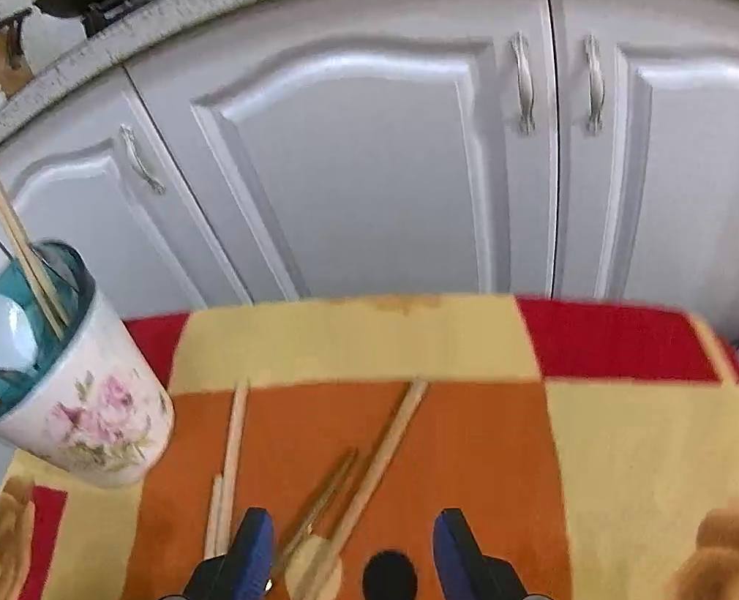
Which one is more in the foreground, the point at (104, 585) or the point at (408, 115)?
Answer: point at (104, 585)
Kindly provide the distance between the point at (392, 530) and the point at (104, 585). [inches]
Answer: 7.5
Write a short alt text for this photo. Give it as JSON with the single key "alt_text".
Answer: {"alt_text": "Wooden sticks and a floral container on a colourful checked cloth, with pale cabinets behind and gripper fingers at the bottom edge."}
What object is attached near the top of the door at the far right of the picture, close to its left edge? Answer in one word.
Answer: Handle
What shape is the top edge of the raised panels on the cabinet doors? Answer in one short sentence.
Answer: The top edge of the panels is curved into an arch.
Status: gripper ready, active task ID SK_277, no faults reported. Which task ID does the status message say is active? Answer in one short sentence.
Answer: The active task ID is SK_277.
